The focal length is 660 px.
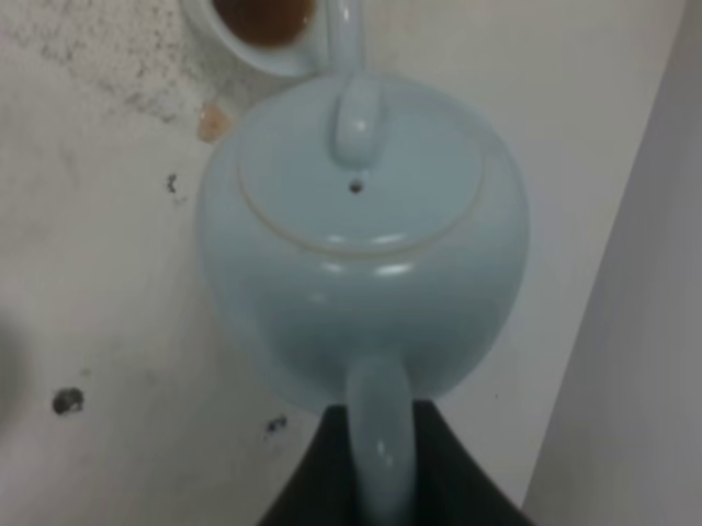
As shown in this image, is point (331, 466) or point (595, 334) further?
point (595, 334)

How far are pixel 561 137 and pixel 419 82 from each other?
11.7 cm

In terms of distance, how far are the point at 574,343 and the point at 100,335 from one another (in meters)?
0.287

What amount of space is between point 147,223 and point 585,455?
312 millimetres

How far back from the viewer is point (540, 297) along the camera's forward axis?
1.231ft

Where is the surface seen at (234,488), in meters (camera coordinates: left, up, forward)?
(0.046, -0.087, 0.262)

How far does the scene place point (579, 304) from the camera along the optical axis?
1.315 ft

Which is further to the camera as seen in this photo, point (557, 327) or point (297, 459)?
point (557, 327)

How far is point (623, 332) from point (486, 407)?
0.375 feet

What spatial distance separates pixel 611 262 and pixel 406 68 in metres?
0.217

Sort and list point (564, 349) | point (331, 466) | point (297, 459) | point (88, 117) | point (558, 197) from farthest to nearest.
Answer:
1. point (564, 349)
2. point (558, 197)
3. point (297, 459)
4. point (88, 117)
5. point (331, 466)

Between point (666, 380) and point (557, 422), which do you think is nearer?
point (666, 380)

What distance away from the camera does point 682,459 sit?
14.42 inches

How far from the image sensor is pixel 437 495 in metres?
0.086

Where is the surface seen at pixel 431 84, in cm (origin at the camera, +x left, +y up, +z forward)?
(-3.6, 8.1, 29.8)

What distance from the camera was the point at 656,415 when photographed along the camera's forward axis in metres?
0.384

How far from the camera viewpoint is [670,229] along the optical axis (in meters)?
0.407

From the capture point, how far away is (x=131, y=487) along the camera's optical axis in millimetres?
234

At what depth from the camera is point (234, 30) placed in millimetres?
193

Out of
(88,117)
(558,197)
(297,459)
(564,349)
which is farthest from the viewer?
(564,349)

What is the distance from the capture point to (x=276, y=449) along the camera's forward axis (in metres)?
0.273

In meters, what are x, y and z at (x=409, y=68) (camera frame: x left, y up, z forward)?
(-0.026, 0.086, 0.288)
